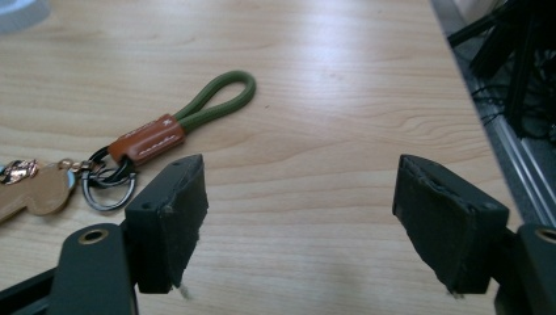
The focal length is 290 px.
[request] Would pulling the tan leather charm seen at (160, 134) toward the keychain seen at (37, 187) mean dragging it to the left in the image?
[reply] yes
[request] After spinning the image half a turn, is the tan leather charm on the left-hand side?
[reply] no
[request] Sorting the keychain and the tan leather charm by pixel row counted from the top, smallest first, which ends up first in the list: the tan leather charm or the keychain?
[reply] the tan leather charm
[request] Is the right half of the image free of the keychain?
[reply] yes
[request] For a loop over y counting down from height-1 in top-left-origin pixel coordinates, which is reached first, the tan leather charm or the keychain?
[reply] the keychain
